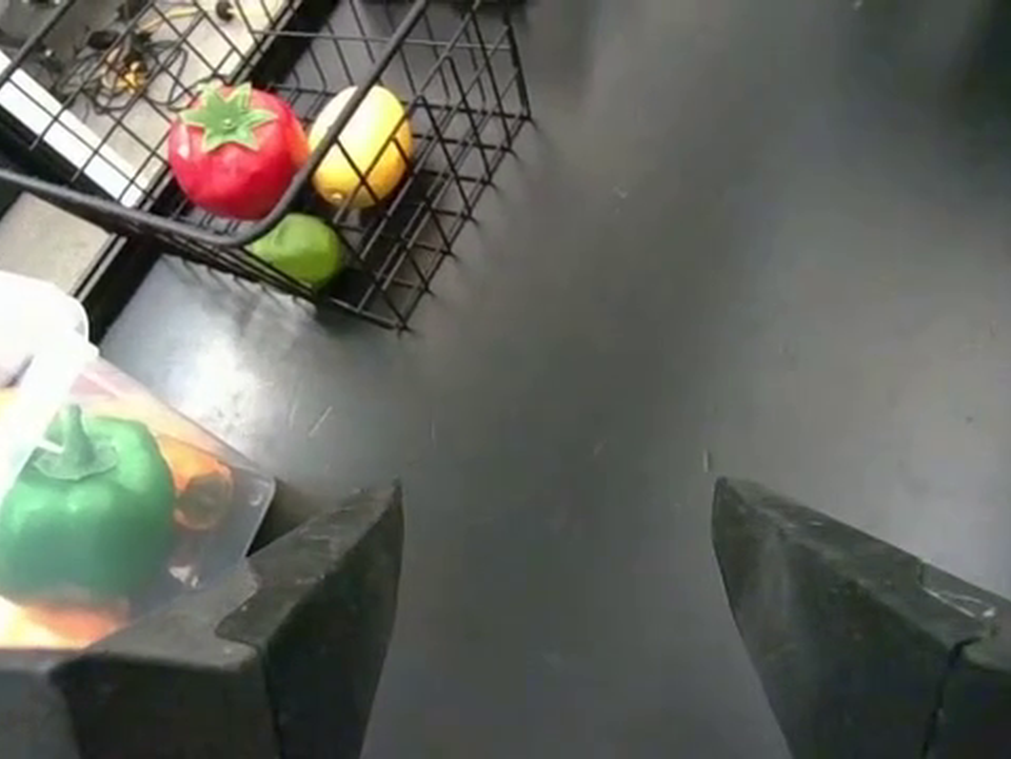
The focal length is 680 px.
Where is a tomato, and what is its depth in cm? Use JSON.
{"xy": [236, 146], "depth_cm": 34.4}
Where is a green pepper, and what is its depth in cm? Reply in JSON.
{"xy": [78, 536], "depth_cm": 26.0}
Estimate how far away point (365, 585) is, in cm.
8.4
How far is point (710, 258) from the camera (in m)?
0.327
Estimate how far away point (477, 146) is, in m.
0.416
